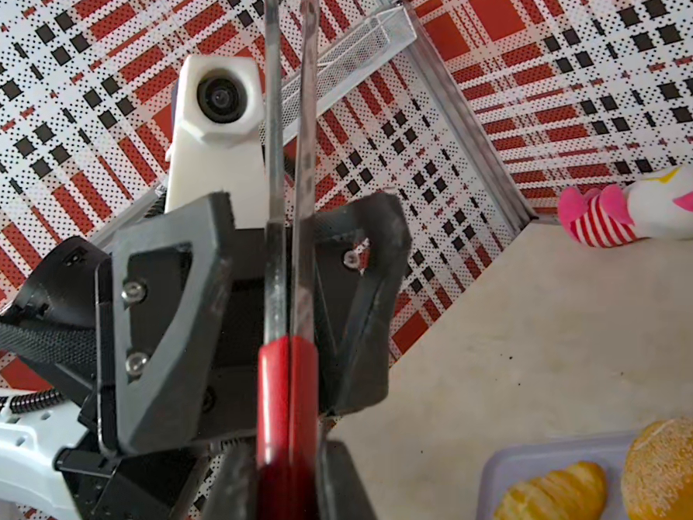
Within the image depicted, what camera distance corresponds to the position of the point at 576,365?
0.662 meters

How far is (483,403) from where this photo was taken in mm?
697

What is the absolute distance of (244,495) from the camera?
0.241 feet

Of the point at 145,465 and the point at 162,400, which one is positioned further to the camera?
the point at 145,465

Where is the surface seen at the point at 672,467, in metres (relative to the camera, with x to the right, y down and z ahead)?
(0.249, 0.147, 0.461)

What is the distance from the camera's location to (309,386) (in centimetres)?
10.1

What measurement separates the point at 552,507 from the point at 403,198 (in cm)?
52.3

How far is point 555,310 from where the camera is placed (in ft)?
2.461

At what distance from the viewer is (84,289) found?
24.0 centimetres

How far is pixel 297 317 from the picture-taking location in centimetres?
10.9

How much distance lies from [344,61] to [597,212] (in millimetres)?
393

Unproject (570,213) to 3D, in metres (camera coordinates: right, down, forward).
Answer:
(0.303, -0.065, 0.757)

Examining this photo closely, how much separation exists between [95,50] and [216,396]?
0.673 metres

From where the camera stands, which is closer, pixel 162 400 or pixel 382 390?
pixel 162 400

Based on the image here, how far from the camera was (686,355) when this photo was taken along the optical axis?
1.941ft

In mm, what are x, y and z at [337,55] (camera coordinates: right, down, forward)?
(-15, -297, 779)

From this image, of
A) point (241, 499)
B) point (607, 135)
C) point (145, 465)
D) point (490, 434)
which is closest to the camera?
point (241, 499)

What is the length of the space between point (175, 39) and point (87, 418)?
0.610 meters

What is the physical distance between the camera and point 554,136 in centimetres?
84.1

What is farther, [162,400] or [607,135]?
[607,135]

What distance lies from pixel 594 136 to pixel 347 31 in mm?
400

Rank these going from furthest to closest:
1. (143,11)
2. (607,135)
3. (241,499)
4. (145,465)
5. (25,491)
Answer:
(607,135) > (143,11) > (25,491) > (145,465) > (241,499)
